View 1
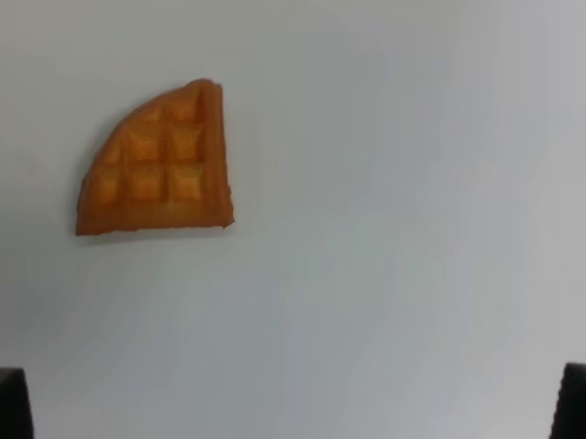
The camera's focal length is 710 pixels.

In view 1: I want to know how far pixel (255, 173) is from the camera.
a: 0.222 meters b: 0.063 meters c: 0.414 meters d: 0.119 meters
c

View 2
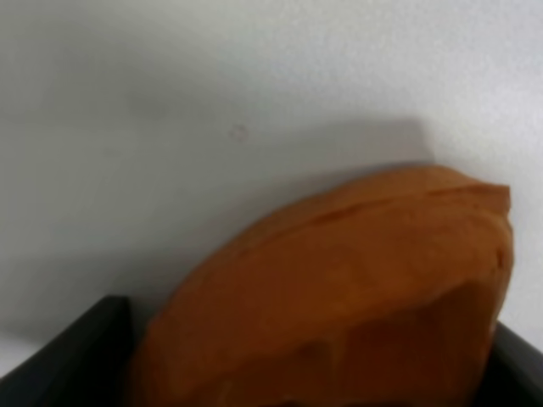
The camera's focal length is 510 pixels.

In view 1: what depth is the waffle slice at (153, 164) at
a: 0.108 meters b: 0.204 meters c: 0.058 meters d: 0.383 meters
d

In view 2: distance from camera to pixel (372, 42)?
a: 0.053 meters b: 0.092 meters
b

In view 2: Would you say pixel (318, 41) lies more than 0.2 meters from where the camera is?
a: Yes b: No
b

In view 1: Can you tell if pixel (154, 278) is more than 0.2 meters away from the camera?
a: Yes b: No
a

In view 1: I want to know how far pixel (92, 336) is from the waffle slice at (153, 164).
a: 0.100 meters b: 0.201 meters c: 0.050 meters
a

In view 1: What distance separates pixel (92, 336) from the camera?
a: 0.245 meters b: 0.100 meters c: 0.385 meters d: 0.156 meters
c

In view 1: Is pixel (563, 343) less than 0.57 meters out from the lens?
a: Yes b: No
a

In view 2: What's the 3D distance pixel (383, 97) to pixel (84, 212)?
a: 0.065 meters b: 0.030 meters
a

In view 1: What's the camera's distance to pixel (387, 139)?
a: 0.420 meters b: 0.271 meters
a

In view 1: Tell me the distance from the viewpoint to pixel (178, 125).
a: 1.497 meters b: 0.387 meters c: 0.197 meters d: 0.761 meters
b

